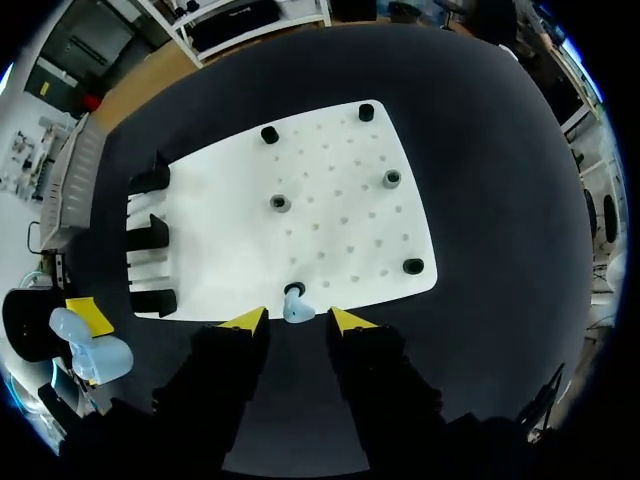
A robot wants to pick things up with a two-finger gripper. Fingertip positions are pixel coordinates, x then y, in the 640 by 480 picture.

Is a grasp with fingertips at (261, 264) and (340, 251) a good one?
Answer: No

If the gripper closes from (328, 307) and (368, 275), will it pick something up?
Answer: No

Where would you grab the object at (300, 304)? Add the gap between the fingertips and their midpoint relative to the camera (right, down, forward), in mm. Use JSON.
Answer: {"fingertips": [[279, 313], [322, 283]], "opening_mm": 36, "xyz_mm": [-4, 43, 134]}

